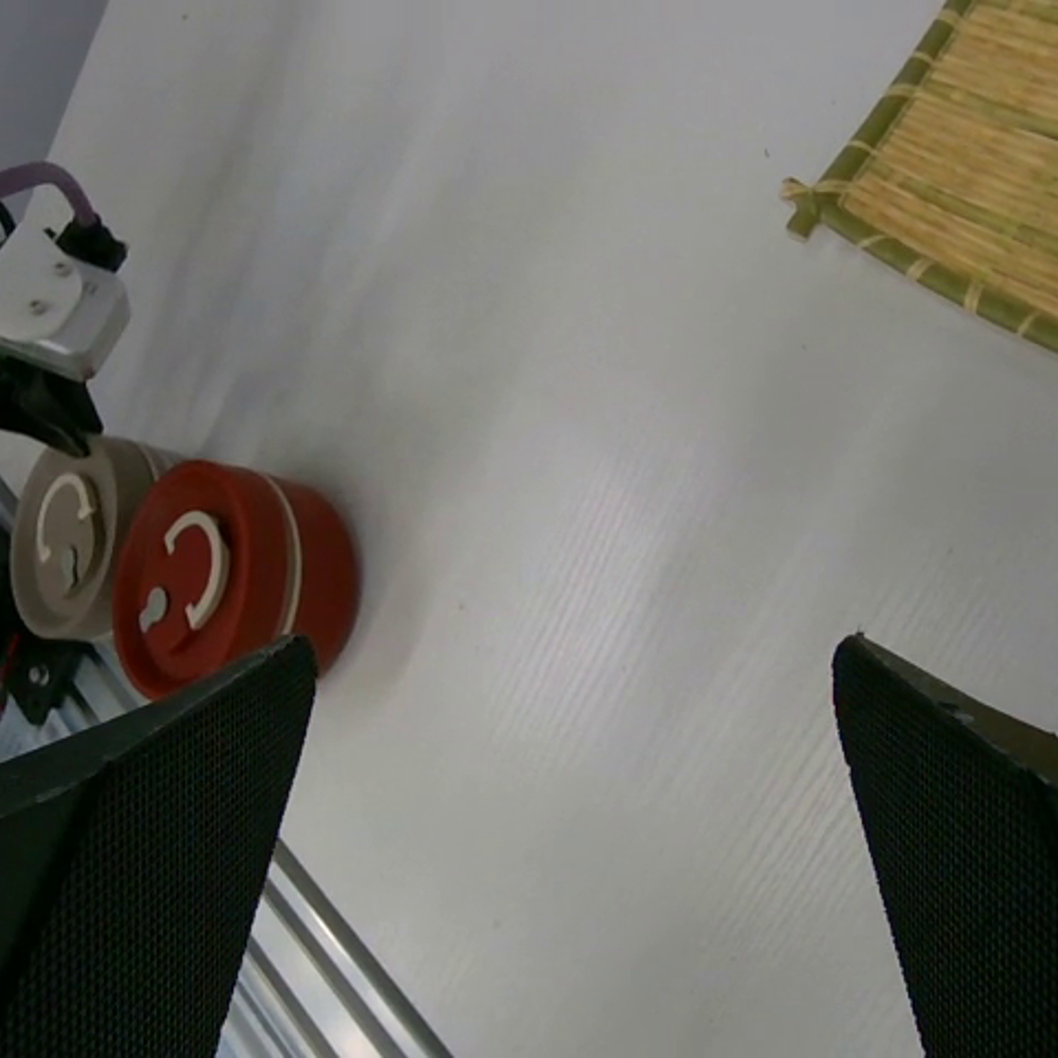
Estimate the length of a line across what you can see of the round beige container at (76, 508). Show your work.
Real size ≈ 12.1 cm
Edges: (37, 635), (115, 438)
Size in pixels = √((115 - 37)² + (635 - 438)²) = 212 px
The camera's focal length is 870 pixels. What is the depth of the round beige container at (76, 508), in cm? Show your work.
Depth = focal length × real size / size in pixels = 870 × 12.1 / 212 = 49.7 cm
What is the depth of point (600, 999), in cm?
32.3
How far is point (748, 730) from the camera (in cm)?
30.7
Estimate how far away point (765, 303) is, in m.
0.328
